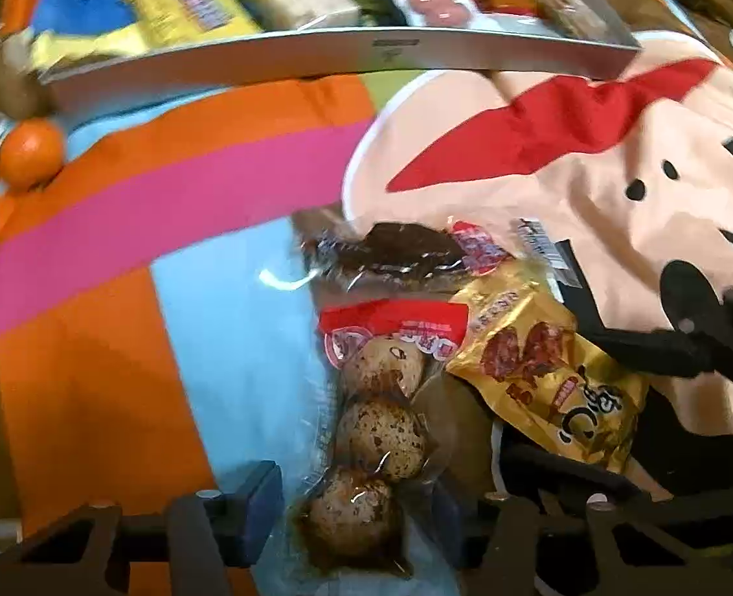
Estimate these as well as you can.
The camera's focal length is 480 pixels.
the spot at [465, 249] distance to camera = 21cm
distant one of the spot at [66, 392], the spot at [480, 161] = The spot at [480, 161]
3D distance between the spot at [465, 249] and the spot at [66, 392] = 17cm
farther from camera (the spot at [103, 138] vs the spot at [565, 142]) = The spot at [565, 142]
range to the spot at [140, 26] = 22cm
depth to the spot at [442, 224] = 23cm
